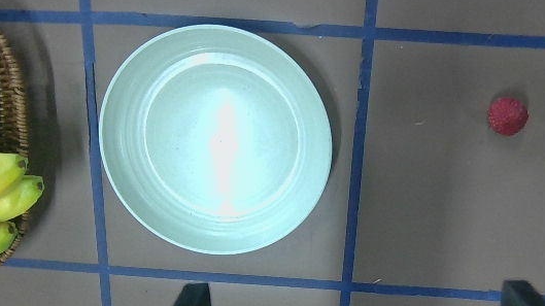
> Aligning with the plate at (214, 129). Lateral correction? Vertical correction?
Left by 10.9 cm, up by 2.3 cm
> Is the gripper going to be short of the plate even after moving 20 cm in the direction it points? True or false?
True
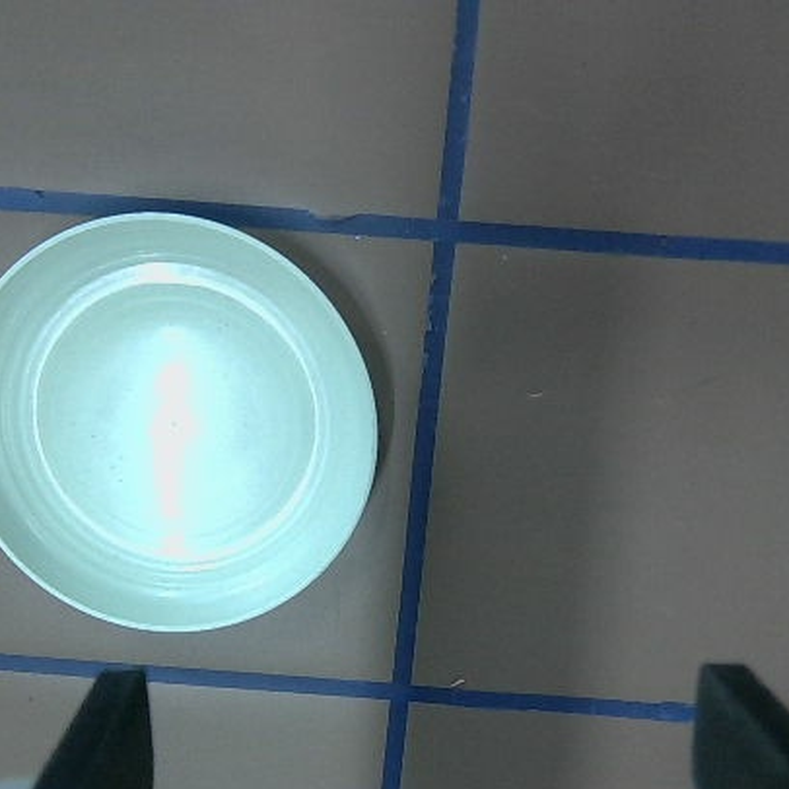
> Is the gripper going to be short of the plate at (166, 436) even after moving 70 cm in the direction it points? True or false?
False
